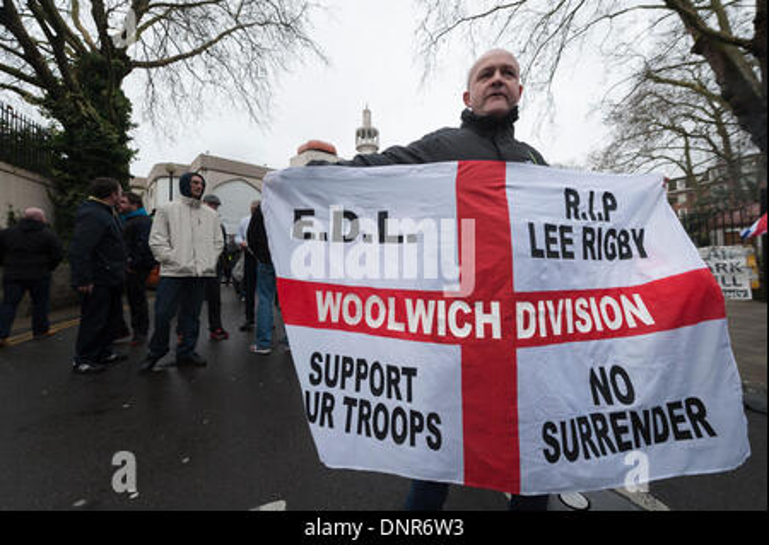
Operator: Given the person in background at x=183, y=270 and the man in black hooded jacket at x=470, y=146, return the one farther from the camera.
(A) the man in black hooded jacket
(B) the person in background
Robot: (B)
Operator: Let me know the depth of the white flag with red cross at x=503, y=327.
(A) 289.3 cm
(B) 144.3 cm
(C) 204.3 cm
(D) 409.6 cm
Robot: (B)
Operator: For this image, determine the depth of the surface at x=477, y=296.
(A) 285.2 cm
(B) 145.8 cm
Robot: (B)
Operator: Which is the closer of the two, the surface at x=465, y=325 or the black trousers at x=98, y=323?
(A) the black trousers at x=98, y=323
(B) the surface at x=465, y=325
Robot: (B)
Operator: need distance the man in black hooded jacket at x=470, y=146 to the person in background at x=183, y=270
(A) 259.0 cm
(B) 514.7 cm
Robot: (A)
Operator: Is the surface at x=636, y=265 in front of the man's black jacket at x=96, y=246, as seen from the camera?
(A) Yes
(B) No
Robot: (A)
